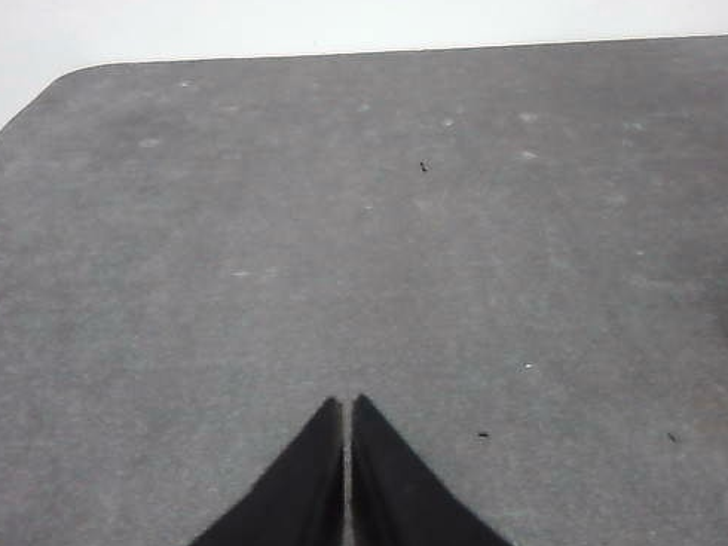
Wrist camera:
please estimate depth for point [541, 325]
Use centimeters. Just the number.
32.7
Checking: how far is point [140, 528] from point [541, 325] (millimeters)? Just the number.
197
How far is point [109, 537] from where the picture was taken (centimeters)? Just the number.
23.8
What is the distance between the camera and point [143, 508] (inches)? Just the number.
9.7
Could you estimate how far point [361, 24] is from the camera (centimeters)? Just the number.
67.6
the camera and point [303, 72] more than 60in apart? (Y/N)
N
